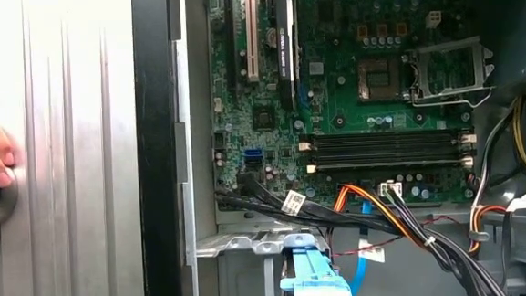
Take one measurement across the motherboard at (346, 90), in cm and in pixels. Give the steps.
True size ~ 24.8 cm
Edges: (212, 90), (488, 90)
Apparent size = 488 - 212 = 276 px
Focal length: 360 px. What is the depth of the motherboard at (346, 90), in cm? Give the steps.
Depth = focal length * true size / apparent size = 360 * 24.8 / 276 = 32.3 cm
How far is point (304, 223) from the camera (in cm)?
28.5
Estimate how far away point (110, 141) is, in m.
0.366
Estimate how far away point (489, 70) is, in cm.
31.1
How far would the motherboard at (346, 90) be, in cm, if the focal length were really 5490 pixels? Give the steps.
Depth = focal length * true size / apparent size = 5490 * 24.8 / 276 = 493.3 cm
